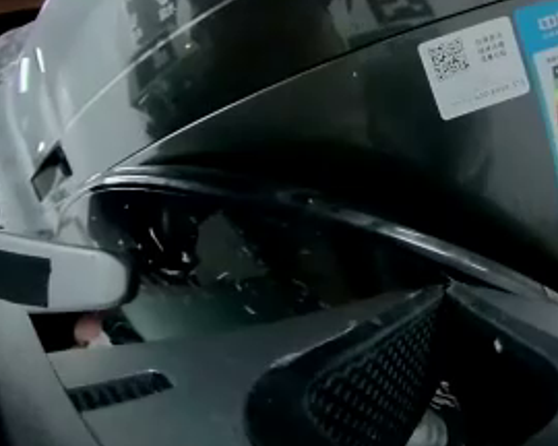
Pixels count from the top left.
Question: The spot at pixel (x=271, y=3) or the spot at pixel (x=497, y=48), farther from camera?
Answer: The spot at pixel (x=271, y=3).

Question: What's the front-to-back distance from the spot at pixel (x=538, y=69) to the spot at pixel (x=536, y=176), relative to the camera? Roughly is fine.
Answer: 2 centimetres.

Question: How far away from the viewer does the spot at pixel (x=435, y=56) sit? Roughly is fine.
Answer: 10 centimetres.

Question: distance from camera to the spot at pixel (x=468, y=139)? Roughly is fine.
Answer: 11 centimetres.

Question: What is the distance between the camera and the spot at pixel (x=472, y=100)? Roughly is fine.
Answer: 10 centimetres.

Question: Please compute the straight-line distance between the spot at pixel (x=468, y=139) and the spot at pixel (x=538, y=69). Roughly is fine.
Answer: 4 centimetres.

